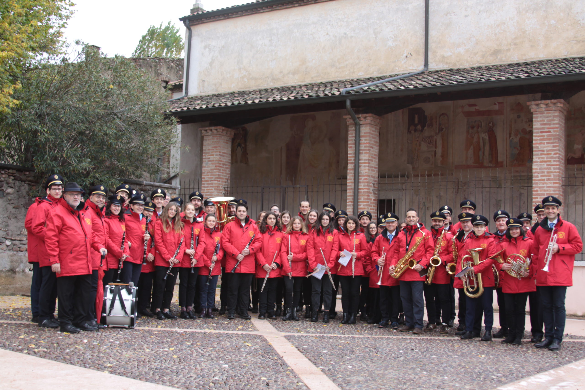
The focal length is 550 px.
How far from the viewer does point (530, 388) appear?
493cm

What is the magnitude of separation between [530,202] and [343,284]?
23.5 ft

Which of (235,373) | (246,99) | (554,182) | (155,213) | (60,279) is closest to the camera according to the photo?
(235,373)

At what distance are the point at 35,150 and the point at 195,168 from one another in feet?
20.0

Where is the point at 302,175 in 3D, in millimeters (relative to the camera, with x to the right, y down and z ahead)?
(304, -615, 17188)

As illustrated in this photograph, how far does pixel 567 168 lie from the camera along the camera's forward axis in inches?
535

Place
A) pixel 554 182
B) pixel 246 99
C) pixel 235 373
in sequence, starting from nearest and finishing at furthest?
pixel 235 373
pixel 554 182
pixel 246 99

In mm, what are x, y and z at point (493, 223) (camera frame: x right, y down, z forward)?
(5389, 771, 14703)

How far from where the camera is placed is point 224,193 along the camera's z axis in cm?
1554

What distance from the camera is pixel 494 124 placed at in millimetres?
14727

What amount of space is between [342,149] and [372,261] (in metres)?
8.43

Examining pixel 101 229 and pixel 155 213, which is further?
pixel 155 213

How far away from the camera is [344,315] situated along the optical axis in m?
8.62

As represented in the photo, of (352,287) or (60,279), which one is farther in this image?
(352,287)

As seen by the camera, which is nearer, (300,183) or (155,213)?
(155,213)

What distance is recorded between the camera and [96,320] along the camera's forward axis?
6.96m

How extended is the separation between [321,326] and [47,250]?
395cm

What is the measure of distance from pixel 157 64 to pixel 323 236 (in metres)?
19.3

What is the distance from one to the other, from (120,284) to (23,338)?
1339 mm

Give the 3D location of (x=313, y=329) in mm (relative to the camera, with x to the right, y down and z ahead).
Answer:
(296, 1921, 7859)

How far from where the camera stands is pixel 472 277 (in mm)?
7508

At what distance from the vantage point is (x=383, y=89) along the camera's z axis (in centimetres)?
1273

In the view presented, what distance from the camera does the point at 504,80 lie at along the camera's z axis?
11500mm
